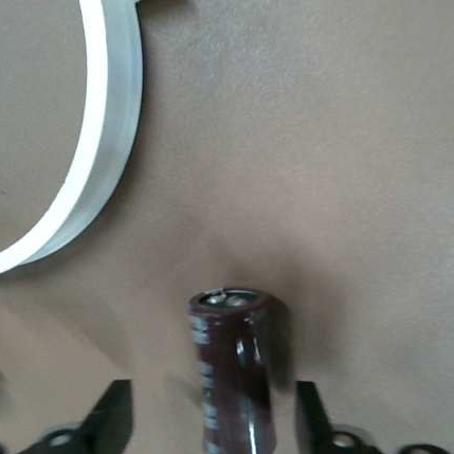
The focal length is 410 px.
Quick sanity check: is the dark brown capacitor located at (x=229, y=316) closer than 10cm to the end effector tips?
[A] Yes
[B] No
[A] Yes
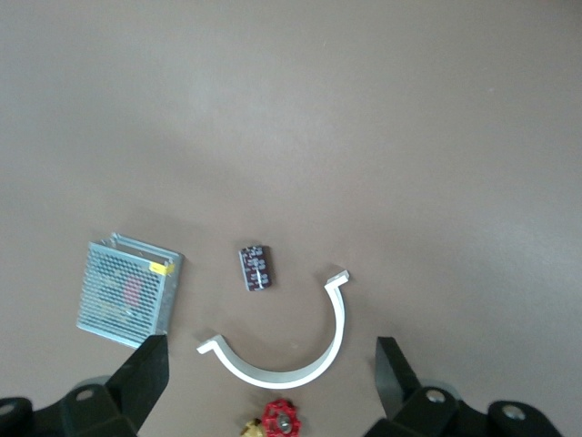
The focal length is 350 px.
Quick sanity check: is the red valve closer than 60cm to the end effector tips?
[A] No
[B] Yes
[B] Yes
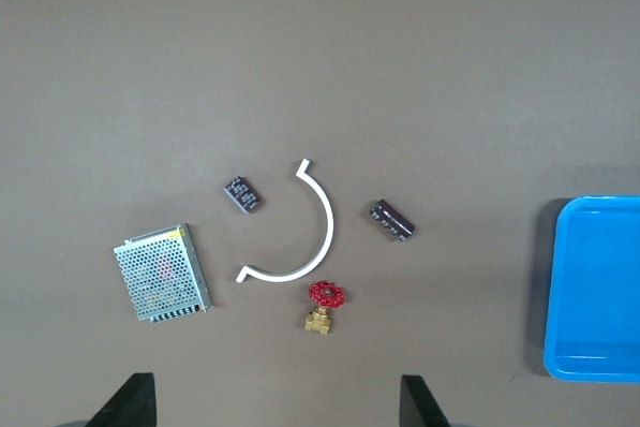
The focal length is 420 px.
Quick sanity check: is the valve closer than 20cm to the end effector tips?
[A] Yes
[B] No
[B] No
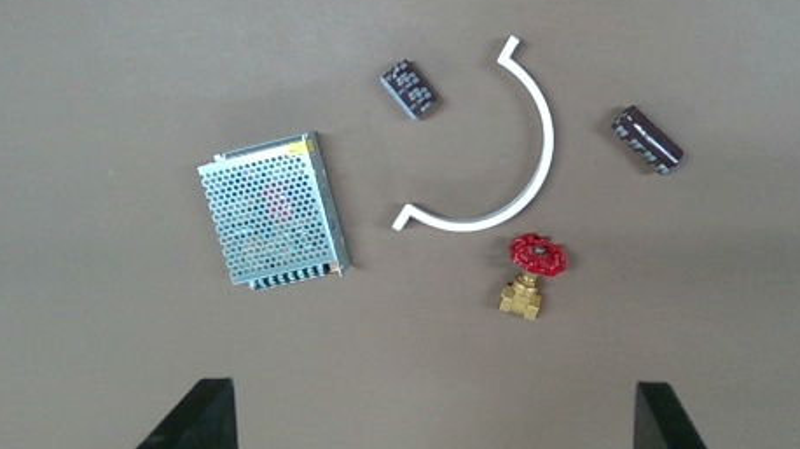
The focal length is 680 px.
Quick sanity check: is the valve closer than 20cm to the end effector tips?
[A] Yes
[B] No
[B] No
